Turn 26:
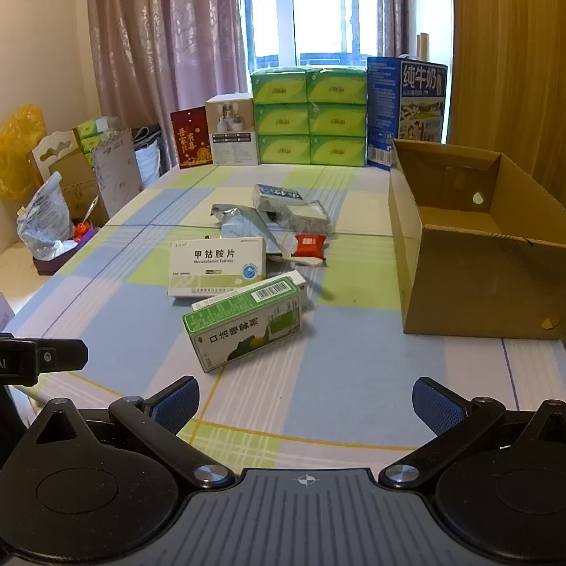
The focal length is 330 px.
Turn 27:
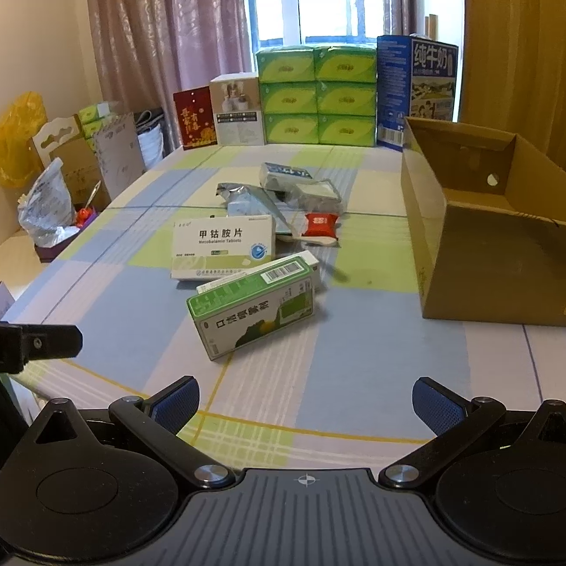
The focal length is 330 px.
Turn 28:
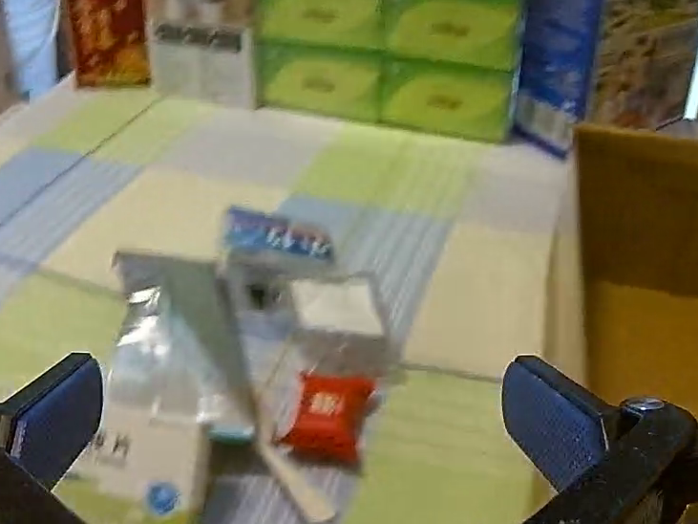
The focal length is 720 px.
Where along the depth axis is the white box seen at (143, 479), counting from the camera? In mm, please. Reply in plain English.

It's 320mm away.

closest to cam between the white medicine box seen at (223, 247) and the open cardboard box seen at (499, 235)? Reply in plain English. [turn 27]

Closer: the open cardboard box

